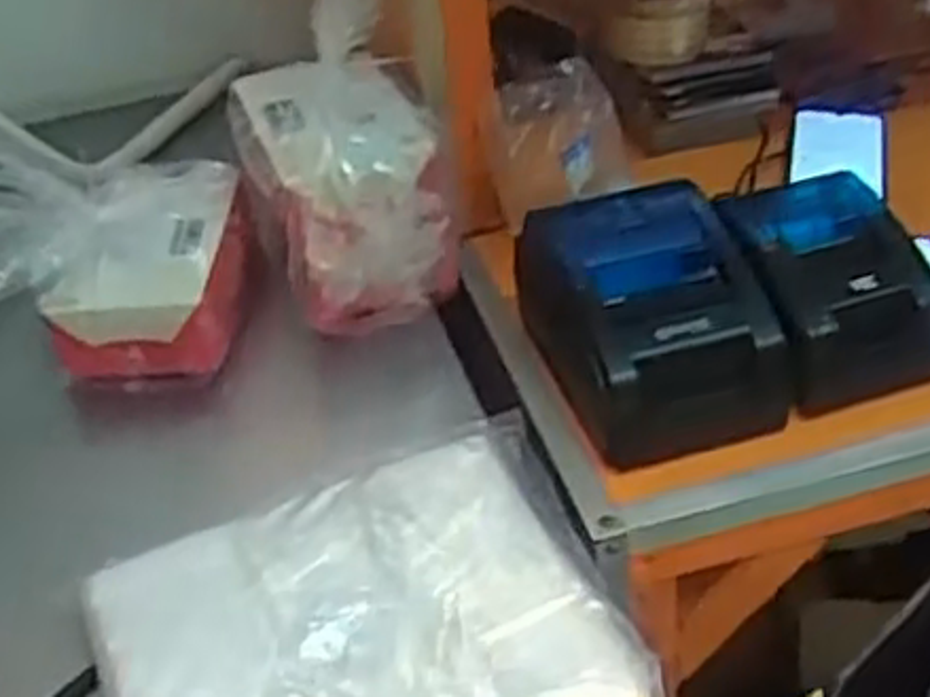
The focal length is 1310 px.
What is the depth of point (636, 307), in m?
0.801
